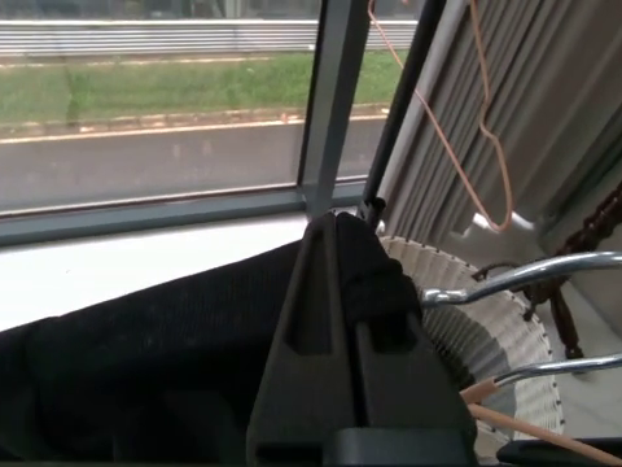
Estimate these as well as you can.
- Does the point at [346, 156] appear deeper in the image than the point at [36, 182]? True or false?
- True.
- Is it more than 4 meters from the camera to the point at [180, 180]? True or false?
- False.
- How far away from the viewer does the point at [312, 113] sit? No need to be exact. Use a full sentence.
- Looking through the camera, the point at [312, 113] is about 1.4 meters away.
